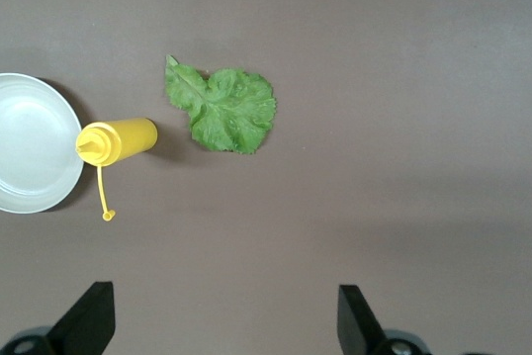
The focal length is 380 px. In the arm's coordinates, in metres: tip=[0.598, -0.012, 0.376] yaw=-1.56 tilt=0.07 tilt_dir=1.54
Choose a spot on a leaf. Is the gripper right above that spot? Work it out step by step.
Leaf: at (230, 107)
Spot straight below the gripper: (264, 166)
Gap right in the image ≈ -0.043 m
Gap up in the image ≈ 0.081 m
Image right, in the arm's axes = (cos(yaw), sin(yaw)) = (cos(-1.56), sin(-1.56)) = (0.011, -1.000)
Image up, in the arm's axes = (-sin(yaw), cos(yaw)) = (1.000, 0.011)
Move = gap right × image right + gap up × image up = -0.043 × (0.011, -1.000) + 0.081 × (1.000, 0.011) = (0.081, 0.044) m
Target = tip + move = (0.598, -0.012) + (0.081, 0.044) = (0.679, 0.032) m
Length of the move = √(0.081² + 0.044²) = 0.092 m
Lined up (within 0.02 m)? 0.092 ≥ 0.02, so no
